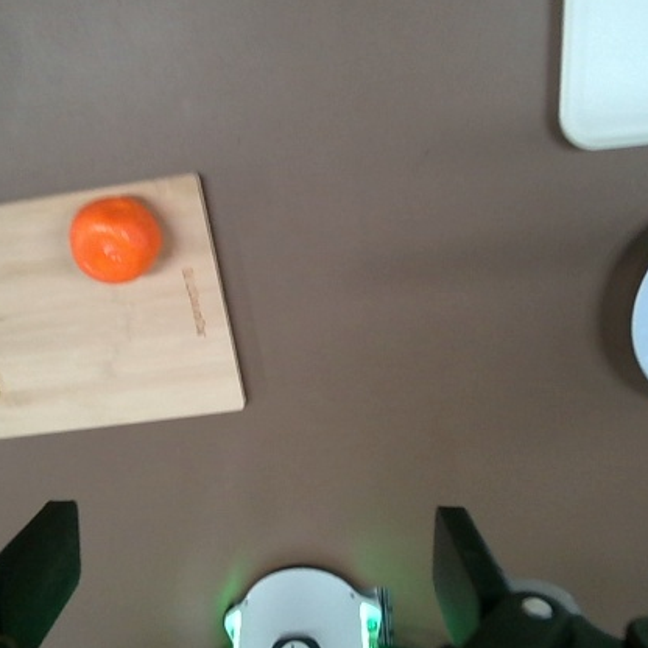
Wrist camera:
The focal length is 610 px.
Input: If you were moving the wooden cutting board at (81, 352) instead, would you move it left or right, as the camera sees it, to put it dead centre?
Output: Right.
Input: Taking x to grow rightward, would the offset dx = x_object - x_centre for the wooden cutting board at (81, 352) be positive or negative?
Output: Negative.
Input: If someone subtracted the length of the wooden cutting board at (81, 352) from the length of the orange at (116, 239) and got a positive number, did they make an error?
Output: Yes.
